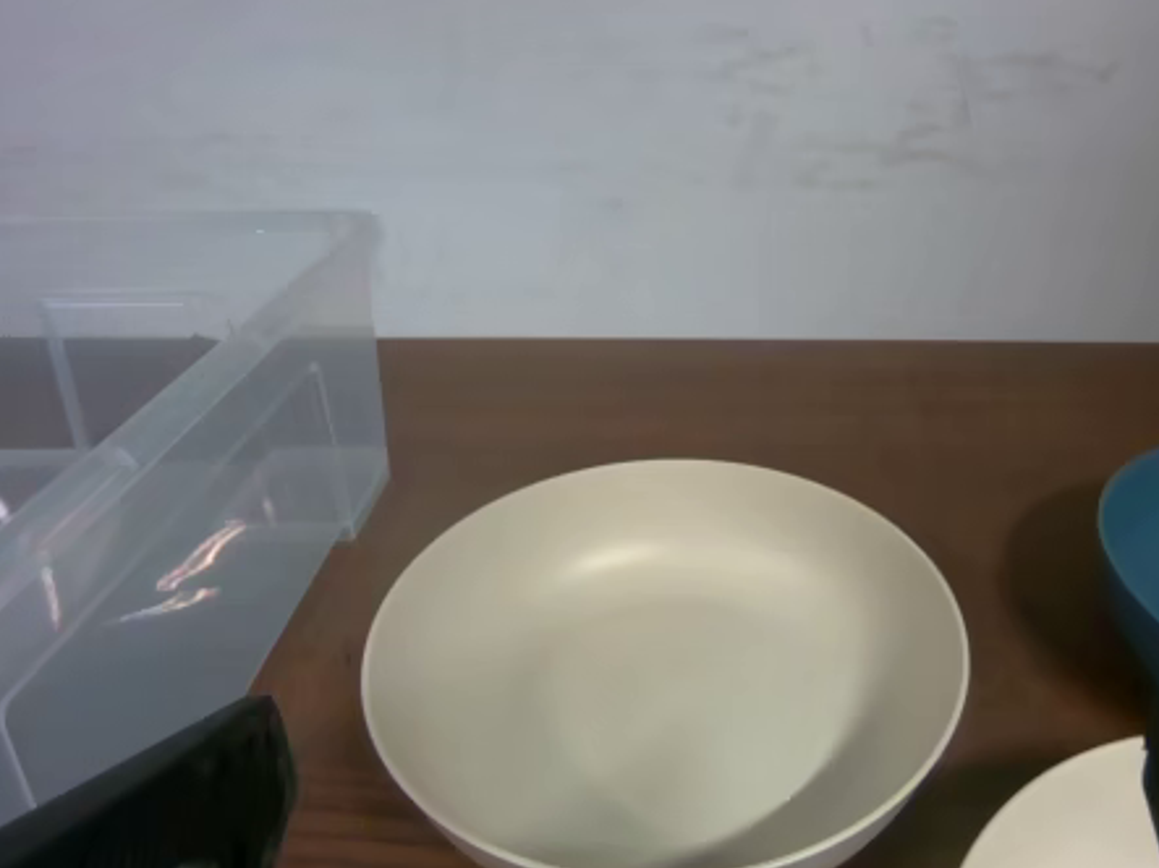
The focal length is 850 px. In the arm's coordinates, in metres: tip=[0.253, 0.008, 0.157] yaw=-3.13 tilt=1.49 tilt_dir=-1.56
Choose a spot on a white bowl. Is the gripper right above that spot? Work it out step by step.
White bowl: pixel (668, 647)
Spot straight below the gripper: below the picture
Error right in the picture: about -0.016 m
Error up in the picture: about 0.194 m
Picture right, in the arm's axes = (cos(yaw), sin(yaw)) = (cos(-3.13), sin(-3.13)) = (-1.000, -0.012)
Picture up, in the arm's axes = (-sin(yaw), cos(yaw)) = (0.012, -1.000)
Move = error right * picture right + error up * picture up = -0.016 * (-1.000, -0.012) + 0.194 * (0.012, -1.000) = (0.018, -0.194) m
Goal = tip + move = (0.253, 0.008) + (0.018, -0.194) = (0.271, -0.186) m
Length of the move = sqrt(0.018^2 + (-0.194)^2) = 0.195 m
Lined up (within 0.02 m)? 0.195 >= 0.02, so no
